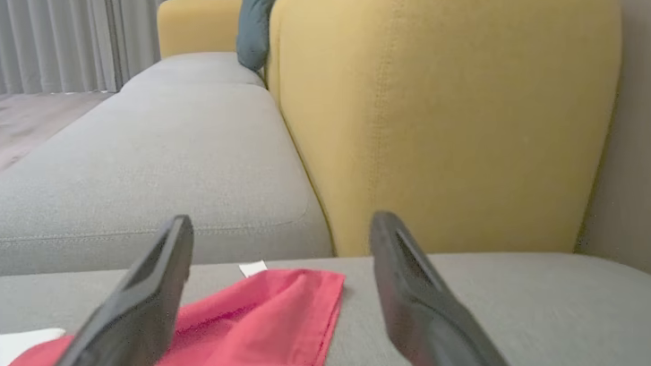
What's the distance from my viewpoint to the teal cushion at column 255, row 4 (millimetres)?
Roughly 1696 millimetres.
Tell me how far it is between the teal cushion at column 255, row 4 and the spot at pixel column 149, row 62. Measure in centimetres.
The distance is about 206.7 centimetres.
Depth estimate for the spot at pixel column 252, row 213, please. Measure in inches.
23.7 inches, roughly.
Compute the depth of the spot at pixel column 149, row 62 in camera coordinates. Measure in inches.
The camera is 134.2 inches from the spot at pixel column 149, row 62.
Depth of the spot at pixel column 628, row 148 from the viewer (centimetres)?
55.8 centimetres or so.
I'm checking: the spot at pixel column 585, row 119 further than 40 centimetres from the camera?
Yes
